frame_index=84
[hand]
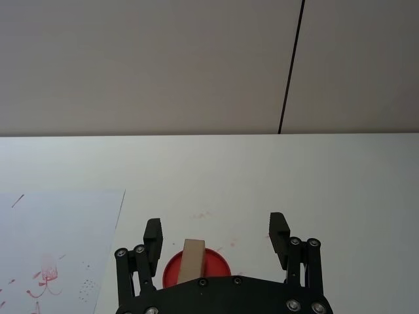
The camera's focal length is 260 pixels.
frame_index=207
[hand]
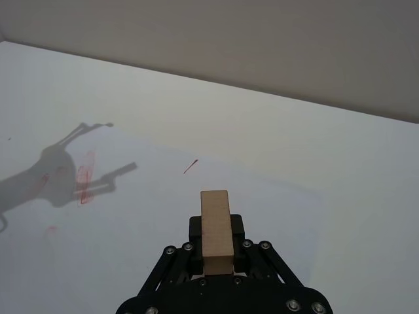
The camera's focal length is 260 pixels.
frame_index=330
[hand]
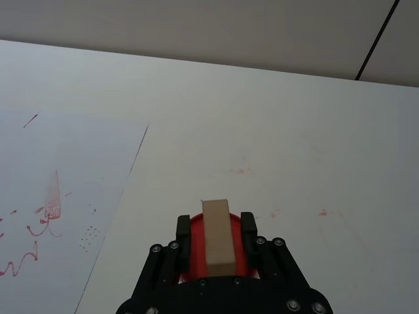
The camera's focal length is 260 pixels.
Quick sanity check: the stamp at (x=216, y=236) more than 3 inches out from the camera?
Yes
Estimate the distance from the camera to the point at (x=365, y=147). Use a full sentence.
The z-distance from the camera to the point at (x=365, y=147) is 10.8 inches.
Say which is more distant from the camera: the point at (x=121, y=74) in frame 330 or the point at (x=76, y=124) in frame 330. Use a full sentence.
Given the point at (x=121, y=74) in frame 330 and the point at (x=76, y=124) in frame 330, the farther one from the lens is the point at (x=121, y=74) in frame 330.
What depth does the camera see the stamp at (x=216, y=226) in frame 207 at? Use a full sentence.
From the look of it, the stamp at (x=216, y=226) in frame 207 is 6.1 inches from the camera.
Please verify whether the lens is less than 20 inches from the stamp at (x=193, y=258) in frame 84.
Yes
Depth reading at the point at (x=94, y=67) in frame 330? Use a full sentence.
Measured from the camera, the point at (x=94, y=67) in frame 330 is 13.9 inches away.
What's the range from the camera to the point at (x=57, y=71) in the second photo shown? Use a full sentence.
The camera's distance to the point at (x=57, y=71) in the second photo shown comes out to 16.8 inches.
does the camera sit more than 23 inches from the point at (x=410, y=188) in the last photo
No
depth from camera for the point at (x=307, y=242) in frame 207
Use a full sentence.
Relative to the camera, the point at (x=307, y=242) in frame 207 sits at a depth of 8.2 inches.
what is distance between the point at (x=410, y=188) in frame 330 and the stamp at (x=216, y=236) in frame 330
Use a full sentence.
In the real scene, the point at (x=410, y=188) in frame 330 and the stamp at (x=216, y=236) in frame 330 are separated by 8.4 inches, point to point.
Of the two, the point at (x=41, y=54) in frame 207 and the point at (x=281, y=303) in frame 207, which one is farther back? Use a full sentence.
In terms of distance to the camera, between the point at (x=41, y=54) in frame 207 and the point at (x=281, y=303) in frame 207 the larger belongs to the point at (x=41, y=54) in frame 207.
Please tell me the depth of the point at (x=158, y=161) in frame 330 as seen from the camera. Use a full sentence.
The point at (x=158, y=161) in frame 330 lies at roughly 10.5 inches from the camera.
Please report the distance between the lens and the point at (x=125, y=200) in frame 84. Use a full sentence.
The point at (x=125, y=200) in frame 84 lies at roughly 13.4 inches from the camera.
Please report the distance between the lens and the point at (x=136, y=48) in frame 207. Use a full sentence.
The distance between the lens and the point at (x=136, y=48) in frame 207 is 15.8 inches.
